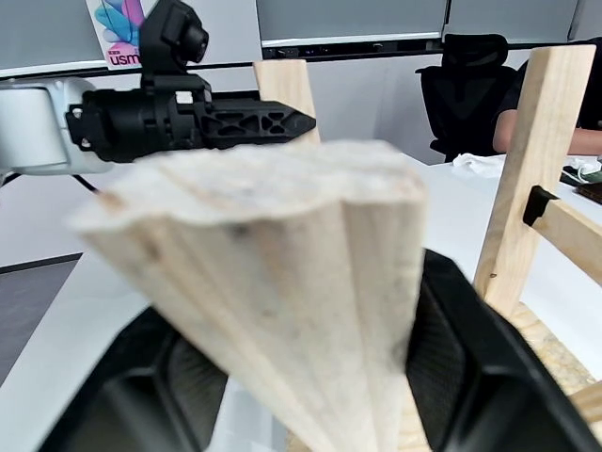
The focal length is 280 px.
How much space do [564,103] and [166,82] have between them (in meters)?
0.25

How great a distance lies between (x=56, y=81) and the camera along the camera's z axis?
18.0 centimetres

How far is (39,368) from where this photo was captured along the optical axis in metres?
0.27

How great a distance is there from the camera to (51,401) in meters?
0.24

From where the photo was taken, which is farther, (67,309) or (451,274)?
(67,309)

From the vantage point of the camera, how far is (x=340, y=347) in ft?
0.21

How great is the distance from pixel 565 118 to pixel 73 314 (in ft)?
1.61

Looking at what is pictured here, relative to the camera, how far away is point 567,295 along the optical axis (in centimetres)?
31.8

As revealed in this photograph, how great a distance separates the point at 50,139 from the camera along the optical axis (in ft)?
0.60

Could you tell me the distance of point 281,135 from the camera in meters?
0.20

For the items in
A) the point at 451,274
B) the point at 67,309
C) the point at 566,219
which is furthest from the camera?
the point at 67,309

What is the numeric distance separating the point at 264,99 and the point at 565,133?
204mm

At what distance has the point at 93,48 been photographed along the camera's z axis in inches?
45.65

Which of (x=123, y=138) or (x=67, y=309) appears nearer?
(x=123, y=138)

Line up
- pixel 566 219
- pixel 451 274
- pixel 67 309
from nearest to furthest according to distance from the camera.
pixel 451 274
pixel 566 219
pixel 67 309

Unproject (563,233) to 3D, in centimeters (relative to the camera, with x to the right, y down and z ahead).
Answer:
(16.8, -0.3, 18.6)

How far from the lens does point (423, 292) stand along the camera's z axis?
0.199 feet

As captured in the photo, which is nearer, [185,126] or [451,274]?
[451,274]

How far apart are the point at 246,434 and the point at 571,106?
319 mm

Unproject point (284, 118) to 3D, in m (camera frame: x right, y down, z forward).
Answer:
(-0.015, -0.083, 0.197)

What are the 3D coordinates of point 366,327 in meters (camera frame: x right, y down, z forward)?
(0.013, 0.020, 0.063)

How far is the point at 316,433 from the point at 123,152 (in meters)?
0.20

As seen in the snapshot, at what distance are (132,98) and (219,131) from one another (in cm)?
6.1
